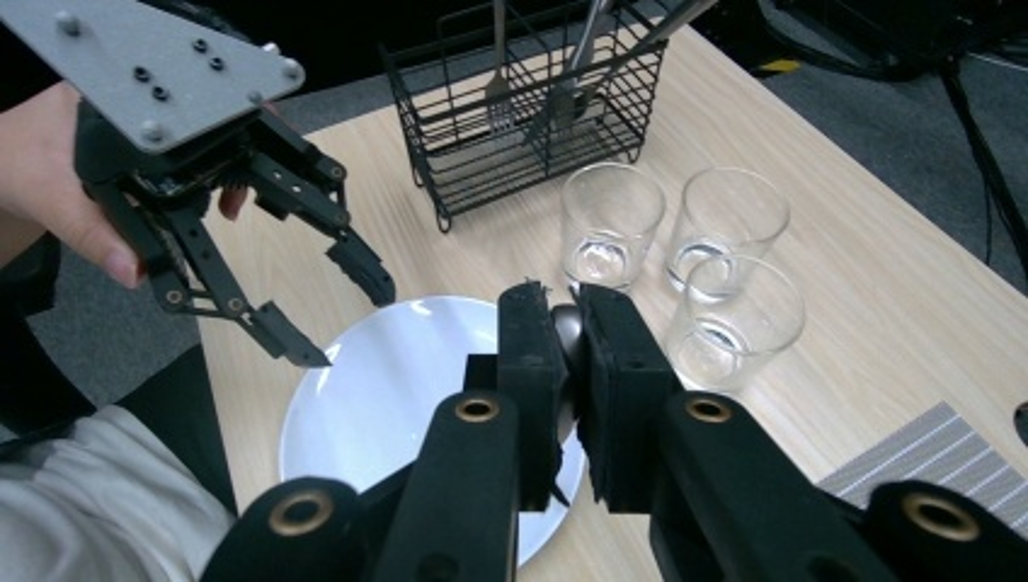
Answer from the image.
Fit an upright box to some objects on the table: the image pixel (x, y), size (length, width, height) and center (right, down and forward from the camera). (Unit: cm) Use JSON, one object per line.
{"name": "clear drinking glass", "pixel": [733, 314], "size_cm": [7.5, 7.3, 8.5], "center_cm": [14.3, 2.7, 36.3]}
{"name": "clear drinking glass", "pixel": [612, 212], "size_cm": [7.7, 7.3, 8.5], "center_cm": [6.9, -4.3, 40.9]}

